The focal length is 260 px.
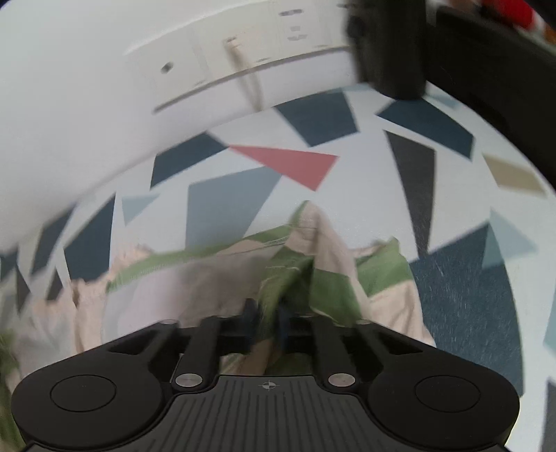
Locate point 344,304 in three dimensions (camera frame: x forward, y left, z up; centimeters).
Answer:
(12.8, -4.0, -3.2)

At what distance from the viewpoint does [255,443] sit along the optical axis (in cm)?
3.8

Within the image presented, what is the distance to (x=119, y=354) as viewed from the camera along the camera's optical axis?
0.062 meters

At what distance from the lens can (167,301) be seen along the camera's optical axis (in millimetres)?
178

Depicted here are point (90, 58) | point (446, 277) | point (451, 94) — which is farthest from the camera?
point (451, 94)

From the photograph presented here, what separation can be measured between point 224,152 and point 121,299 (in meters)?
0.191

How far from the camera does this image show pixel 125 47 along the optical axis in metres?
0.210

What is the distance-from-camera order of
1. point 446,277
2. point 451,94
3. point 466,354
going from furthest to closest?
point 451,94
point 446,277
point 466,354

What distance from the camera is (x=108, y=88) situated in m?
0.241

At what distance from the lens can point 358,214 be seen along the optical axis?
0.645 feet

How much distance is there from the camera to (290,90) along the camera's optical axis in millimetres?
320

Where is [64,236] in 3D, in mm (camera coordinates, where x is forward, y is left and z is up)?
(302, 301, 9)

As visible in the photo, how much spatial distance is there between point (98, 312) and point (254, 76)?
1.077 feet

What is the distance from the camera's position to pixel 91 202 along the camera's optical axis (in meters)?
0.320

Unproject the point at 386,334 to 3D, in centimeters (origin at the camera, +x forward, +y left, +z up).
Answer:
(7.5, -3.9, -3.0)

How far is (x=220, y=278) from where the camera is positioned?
182 mm

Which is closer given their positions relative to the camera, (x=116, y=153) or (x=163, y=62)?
(x=163, y=62)

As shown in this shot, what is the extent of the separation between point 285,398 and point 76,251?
0.330 m

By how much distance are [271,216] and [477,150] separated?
240mm

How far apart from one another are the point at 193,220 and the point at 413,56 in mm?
331

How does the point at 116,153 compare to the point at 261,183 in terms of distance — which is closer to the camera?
the point at 261,183

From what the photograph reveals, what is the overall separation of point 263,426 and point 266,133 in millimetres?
292

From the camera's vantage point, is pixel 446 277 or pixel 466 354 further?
pixel 446 277
